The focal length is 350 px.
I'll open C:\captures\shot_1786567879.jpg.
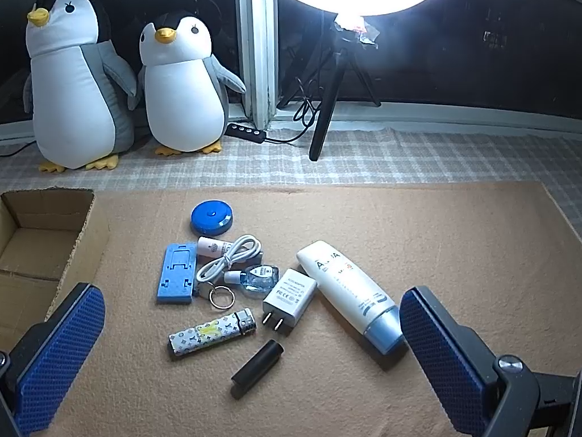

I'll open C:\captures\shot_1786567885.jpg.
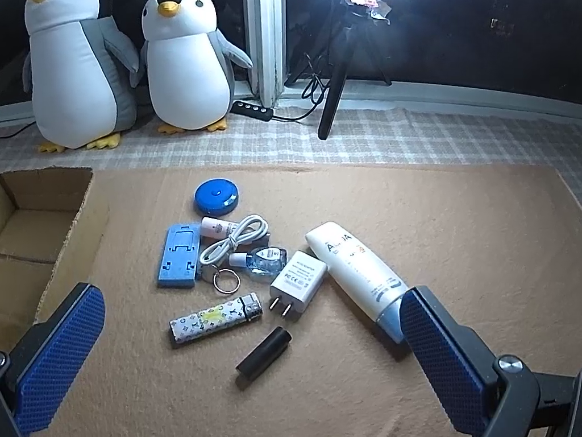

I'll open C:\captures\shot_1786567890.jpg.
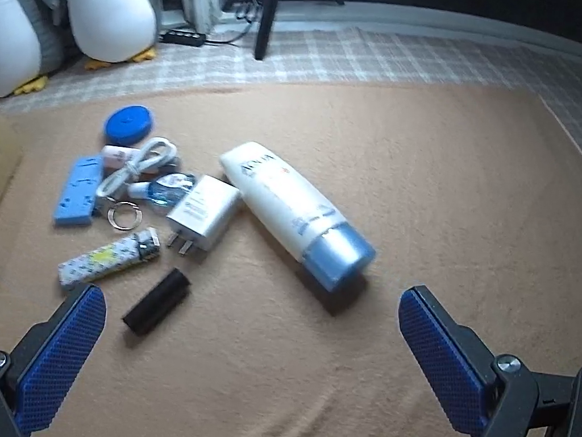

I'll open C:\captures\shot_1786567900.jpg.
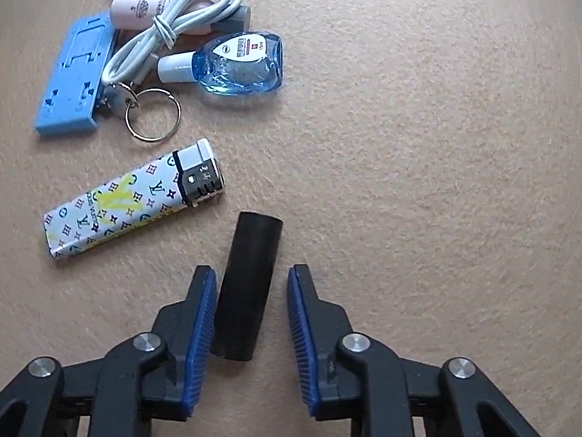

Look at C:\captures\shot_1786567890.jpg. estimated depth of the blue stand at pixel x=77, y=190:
11.2in
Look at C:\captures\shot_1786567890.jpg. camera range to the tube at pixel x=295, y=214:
9.2in
